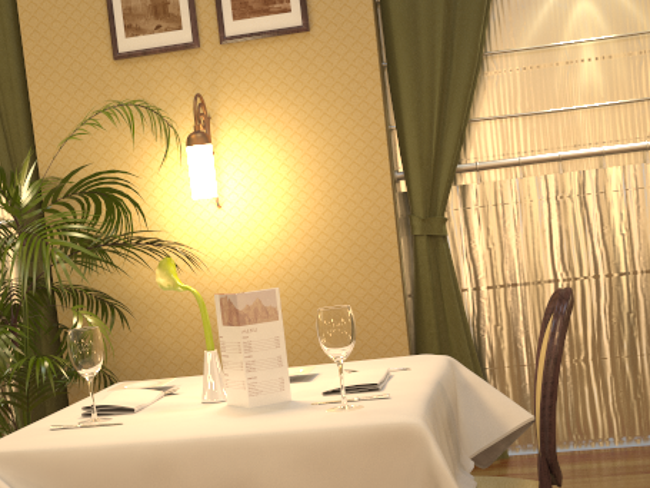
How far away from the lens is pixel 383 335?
576 cm

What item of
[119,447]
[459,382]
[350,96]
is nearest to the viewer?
[119,447]

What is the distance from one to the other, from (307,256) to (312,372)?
228 cm

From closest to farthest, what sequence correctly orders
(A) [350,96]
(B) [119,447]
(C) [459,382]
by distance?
1. (B) [119,447]
2. (C) [459,382]
3. (A) [350,96]

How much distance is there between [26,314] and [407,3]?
2153 mm

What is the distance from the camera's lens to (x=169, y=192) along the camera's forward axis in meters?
5.88

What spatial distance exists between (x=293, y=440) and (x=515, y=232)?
3.38 m

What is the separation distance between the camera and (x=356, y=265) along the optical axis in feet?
18.9

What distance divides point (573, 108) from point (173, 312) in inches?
80.1

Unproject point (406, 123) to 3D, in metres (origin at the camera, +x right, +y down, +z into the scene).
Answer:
(0.36, -0.53, 5.74)

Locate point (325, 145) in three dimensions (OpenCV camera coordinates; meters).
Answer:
(0.00, -0.44, 5.77)

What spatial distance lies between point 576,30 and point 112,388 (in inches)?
125

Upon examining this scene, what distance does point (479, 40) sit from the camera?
18.6 feet

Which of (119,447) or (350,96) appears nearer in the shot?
(119,447)

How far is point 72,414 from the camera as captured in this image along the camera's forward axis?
10.5 ft

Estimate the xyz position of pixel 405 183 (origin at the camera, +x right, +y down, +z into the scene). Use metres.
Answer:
(0.37, -0.28, 5.96)

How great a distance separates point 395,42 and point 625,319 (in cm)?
161

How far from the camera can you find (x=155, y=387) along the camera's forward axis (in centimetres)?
343

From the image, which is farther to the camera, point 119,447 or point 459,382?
point 459,382

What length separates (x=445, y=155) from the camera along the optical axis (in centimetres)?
573

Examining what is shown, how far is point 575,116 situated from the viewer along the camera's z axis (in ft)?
19.1

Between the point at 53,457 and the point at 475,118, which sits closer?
the point at 53,457

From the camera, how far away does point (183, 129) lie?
5862mm
